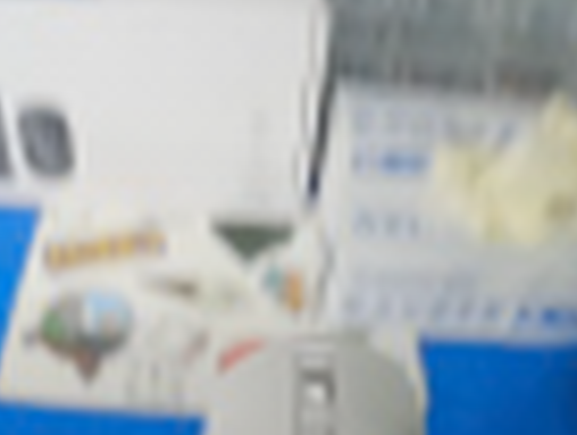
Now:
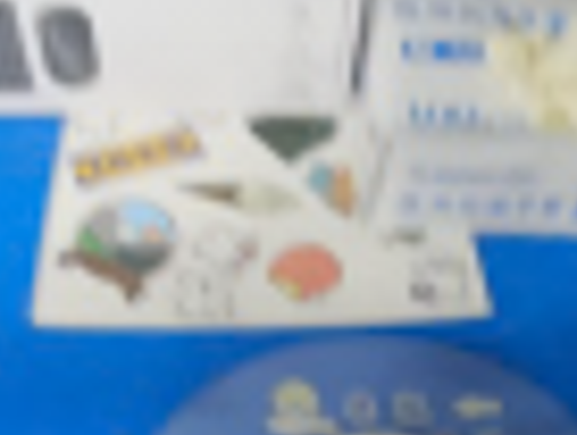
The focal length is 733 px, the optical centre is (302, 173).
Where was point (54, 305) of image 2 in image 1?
[15, 380]
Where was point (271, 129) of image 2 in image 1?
[232, 231]
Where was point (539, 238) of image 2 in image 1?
[481, 342]
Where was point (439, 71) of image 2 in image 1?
[384, 181]
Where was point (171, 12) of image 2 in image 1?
[142, 117]
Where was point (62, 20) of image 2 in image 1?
[42, 119]
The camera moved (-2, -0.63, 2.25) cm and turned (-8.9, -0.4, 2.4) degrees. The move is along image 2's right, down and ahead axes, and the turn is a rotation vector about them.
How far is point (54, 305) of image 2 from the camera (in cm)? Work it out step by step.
Match in image 1: (15, 380)
Lens distortion: too large to triangulate
Depth ≈ 31.5 cm
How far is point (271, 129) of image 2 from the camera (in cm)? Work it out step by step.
Match in image 1: (232, 231)
Lens distortion: small
With the camera's turn undone = (232, 231) rotated by (8.9, 0.4, -2.4) degrees = (237, 120)
Shift in x = 237 − 271 = -34 px
Pixels from centre = 237 − 302 = -65 px
Depth = (focal length × move right − pixels from centre × move ahead) ÷ shift = (733 × (-2) − (-65) × 2.25) ÷ (-34) = (-1466 − (-146.25)) ÷ (-34) = -1319.75 ÷ (-34) = 38.8 cm
